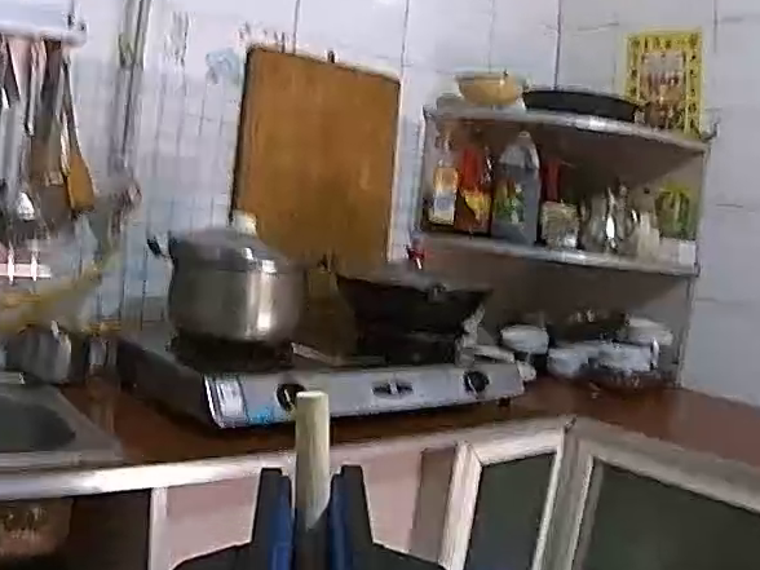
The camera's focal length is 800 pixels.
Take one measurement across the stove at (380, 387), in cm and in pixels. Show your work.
Physical size ≈ 76.1 cm
Edge pixels: (120, 378), (521, 392)
Apparent size = √((521 - 120)² + (392 - 378)²) = 401 px
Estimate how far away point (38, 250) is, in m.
1.421
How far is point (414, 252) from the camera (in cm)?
196.8
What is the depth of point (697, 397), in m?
1.811
